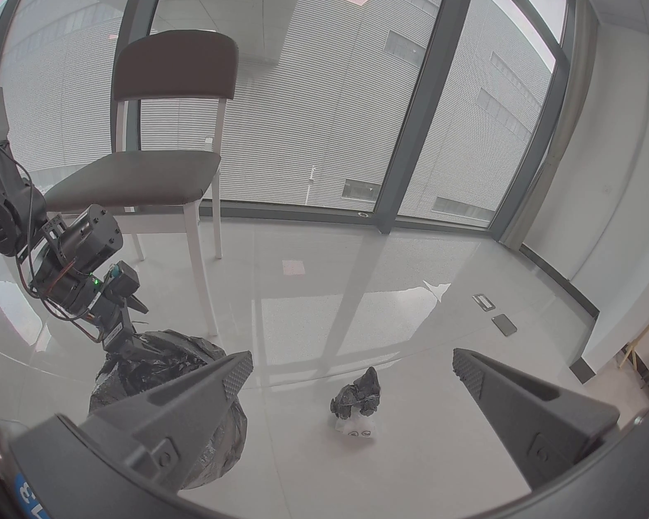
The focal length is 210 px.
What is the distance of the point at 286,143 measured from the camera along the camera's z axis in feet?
3.405

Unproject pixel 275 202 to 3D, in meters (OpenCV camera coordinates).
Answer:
(-0.292, -0.329, 1.231)

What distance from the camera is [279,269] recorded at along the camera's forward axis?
89.3 centimetres

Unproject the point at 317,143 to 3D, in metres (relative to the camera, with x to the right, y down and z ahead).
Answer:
(-0.048, -0.627, 1.076)

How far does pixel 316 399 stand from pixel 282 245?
2.292 ft

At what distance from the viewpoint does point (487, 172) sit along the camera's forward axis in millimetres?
1426

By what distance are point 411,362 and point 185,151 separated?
0.960m

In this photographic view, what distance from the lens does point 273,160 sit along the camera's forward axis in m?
1.082

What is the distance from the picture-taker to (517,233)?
159.3 cm

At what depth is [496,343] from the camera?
73.6 centimetres

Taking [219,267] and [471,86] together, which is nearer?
[219,267]

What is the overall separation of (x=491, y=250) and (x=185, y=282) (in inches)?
87.44

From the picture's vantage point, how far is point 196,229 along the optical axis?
1.306 ft

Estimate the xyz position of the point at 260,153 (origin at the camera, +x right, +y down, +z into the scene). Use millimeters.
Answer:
(-349, -551, 1040)

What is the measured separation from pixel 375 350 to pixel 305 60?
1.296 m

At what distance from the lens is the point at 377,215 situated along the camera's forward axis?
138.4 centimetres

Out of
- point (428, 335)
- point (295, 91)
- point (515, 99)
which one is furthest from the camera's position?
point (515, 99)

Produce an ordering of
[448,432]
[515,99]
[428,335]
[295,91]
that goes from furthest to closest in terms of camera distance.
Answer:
[515,99] → [295,91] → [428,335] → [448,432]

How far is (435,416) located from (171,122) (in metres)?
1.591

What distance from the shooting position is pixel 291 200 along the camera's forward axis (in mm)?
1247

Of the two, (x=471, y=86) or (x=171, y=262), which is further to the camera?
(x=471, y=86)

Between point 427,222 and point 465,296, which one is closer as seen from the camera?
point 465,296

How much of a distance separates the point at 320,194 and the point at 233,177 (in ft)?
1.686
